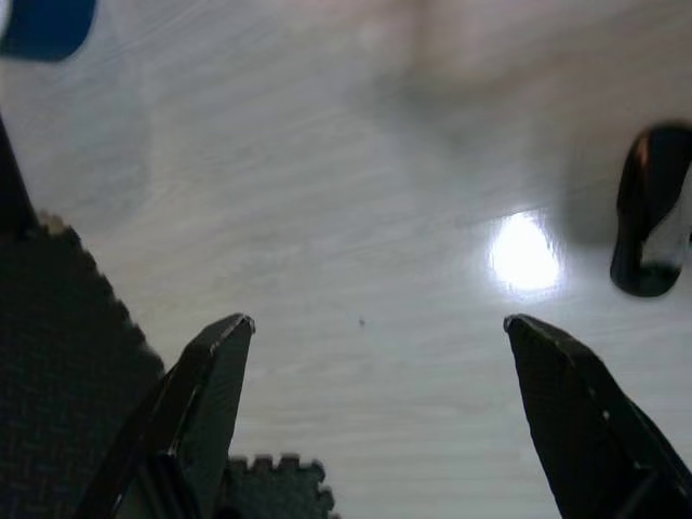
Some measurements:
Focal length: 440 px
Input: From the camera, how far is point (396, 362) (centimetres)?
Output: Roughly 62.7 cm.
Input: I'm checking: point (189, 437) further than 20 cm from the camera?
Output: No.
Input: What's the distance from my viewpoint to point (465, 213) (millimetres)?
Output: Roughly 540 mm.
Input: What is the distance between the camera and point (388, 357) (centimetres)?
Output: Roughly 62.7 cm.
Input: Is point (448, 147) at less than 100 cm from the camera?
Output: Yes.
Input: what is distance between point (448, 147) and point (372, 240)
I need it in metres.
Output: Roughly 0.151 m.
